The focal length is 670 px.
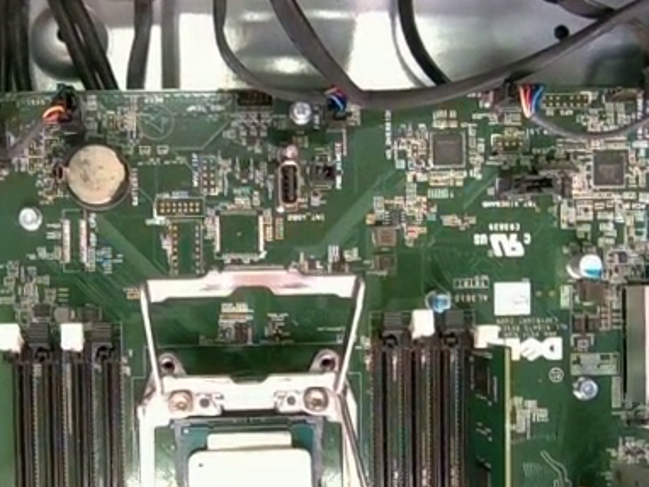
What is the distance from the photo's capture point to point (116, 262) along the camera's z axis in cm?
22.7

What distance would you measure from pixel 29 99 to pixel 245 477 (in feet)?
0.492

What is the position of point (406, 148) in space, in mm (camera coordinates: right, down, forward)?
(28, -33, 244)

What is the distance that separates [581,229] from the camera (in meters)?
0.251

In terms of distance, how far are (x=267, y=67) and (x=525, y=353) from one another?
14.0 cm

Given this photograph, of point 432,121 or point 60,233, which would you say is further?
point 432,121

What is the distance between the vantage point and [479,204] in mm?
247

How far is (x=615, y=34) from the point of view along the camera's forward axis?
0.273m

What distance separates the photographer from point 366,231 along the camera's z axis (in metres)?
0.240

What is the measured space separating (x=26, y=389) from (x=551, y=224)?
0.630 feet

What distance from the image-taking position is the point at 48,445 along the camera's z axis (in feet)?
0.709

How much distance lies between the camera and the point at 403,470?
234 mm

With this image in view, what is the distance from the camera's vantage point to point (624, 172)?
254 millimetres

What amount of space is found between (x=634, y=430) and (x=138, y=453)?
177 millimetres

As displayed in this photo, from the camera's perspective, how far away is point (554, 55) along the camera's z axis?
239 millimetres

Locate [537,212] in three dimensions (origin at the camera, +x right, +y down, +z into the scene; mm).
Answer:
(75, -10, 249)

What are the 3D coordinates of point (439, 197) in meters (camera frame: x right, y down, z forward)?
(0.040, -0.016, 0.245)

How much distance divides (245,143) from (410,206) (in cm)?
6.2

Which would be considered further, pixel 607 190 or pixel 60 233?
pixel 607 190

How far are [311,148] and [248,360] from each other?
0.077 metres

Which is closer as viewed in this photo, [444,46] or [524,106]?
[524,106]
